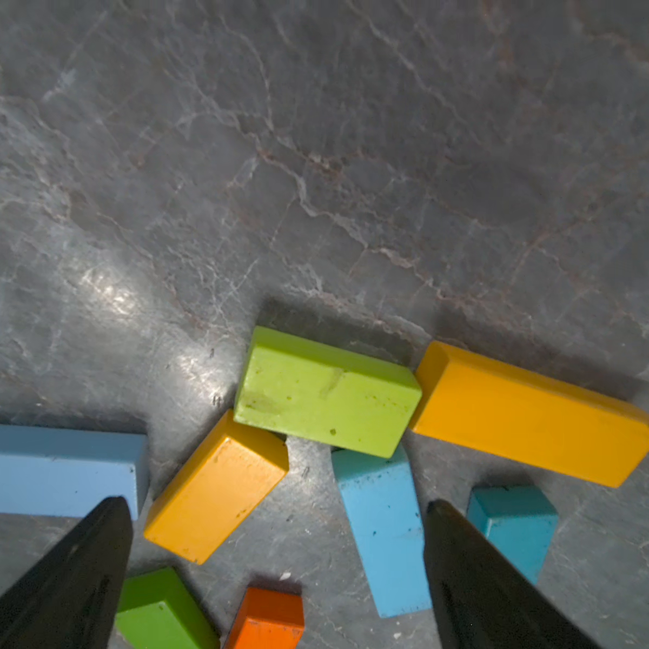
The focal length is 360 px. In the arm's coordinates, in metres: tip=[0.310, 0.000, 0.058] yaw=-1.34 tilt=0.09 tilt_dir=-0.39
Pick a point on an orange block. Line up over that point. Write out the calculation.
Orange block: pixel (270, 618)
Spot straight below the gripper: (268, 429)
Error right in the image ≈ 0.000 m
Error up in the image ≈ -0.106 m
Image right, in the arm's axes = (cos(yaw), sin(yaw)) = (cos(-1.34), sin(-1.34)) = (0.229, -0.973)
Image up, in the arm's axes = (-sin(yaw), cos(yaw)) = (0.973, 0.229)
Move = error right × image right + error up × image up = 0.000 × (0.229, -0.973) + (-0.106) × (0.973, 0.229) = (-0.103, -0.024) m
New position = tip + move = (0.310, 0.000) + (-0.103, -0.024) = (0.207, -0.024) m
Length of the move = √((-0.103)² + (-0.024)²) = 0.106 m
Lined up before moving (within 0.02 m)? 0.106 ≥ 0.02, so no
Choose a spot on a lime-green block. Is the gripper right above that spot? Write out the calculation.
Lime-green block: pixel (320, 393)
Spot straight below the gripper: (268, 429)
Error right in the image ≈ 0.018 m
Error up in the image ≈ 0.013 m
Image right, in the arm's axes = (cos(yaw), sin(yaw)) = (cos(-1.34), sin(-1.34)) = (0.229, -0.973)
Image up, in the arm's axes = (-sin(yaw), cos(yaw)) = (0.973, 0.229)
Move = error right × image right + error up × image up = 0.018 × (0.229, -0.973) + 0.013 × (0.973, 0.229) = (0.017, -0.015) m
New position = tip + move = (0.310, 0.000) + (0.017, -0.015) = (0.327, -0.015) m
Length of the move = √(0.017² + (-0.015)²) = 0.023 m
Lined up (within 0.02 m)? 0.023 ≥ 0.02, so no
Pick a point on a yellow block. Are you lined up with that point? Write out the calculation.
Yellow block: pixel (497, 409)
Spot straight below the gripper: (268, 429)
Error right in the image ≈ 0.079 m
Error up in the image ≈ 0.006 m
Image right, in the arm's axes = (cos(yaw), sin(yaw)) = (cos(-1.34), sin(-1.34)) = (0.229, -0.973)
Image up, in the arm's axes = (-sin(yaw), cos(yaw)) = (0.973, 0.229)
Move = error right × image right + error up × image up = 0.079 × (0.229, -0.973) + 0.006 × (0.973, 0.229) = (0.024, -0.075) m
New position = tip + move = (0.310, 0.000) + (0.024, -0.075) = (0.334, -0.075) m
Length of the move = √(0.024² + (-0.075)²) = 0.079 m
Lined up (within 0.02 m)? 0.079 ≥ 0.02, so no
